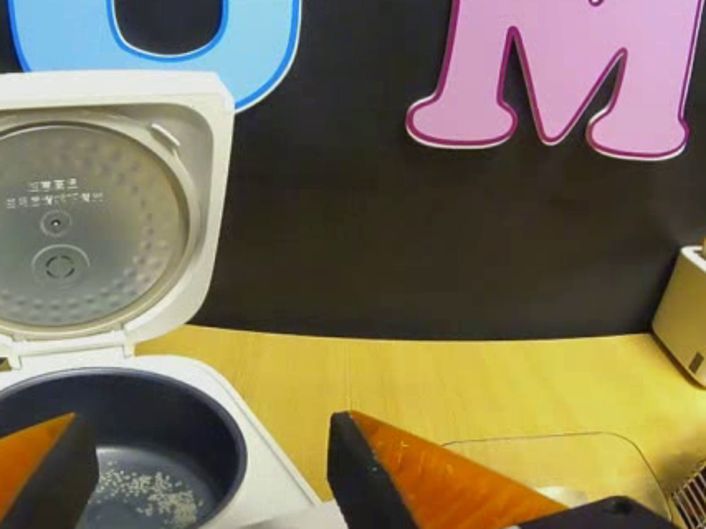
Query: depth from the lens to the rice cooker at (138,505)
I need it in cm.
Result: It's about 37.2 cm away.
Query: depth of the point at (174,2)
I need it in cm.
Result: It's about 39.7 cm away.
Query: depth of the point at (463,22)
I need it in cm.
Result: It's about 43.1 cm away.
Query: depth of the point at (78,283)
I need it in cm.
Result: It's about 35.8 cm away.
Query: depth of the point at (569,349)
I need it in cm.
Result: It's about 73.5 cm away.
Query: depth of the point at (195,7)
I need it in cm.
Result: It's about 40.3 cm away.
